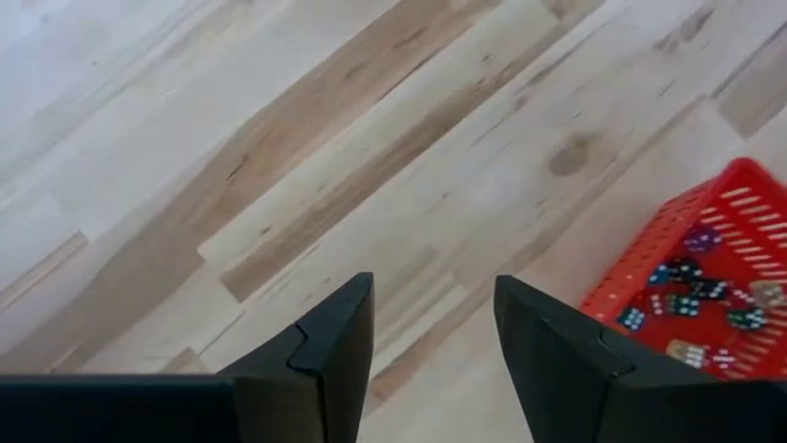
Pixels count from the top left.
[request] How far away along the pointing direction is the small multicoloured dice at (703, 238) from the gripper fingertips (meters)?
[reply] About 0.131 m.
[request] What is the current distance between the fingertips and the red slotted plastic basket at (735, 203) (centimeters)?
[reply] About 22.2 cm.
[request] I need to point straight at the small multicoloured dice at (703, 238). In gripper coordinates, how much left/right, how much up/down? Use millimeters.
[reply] Right 181 mm / down 36 mm.
